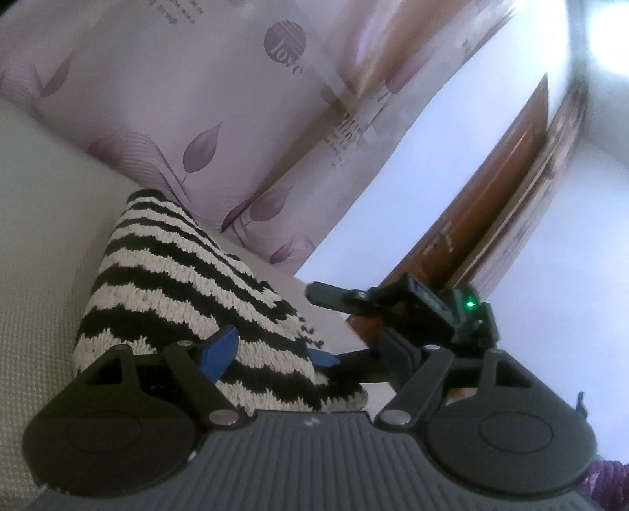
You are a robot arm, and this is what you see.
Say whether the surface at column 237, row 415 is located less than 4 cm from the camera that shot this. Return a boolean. false
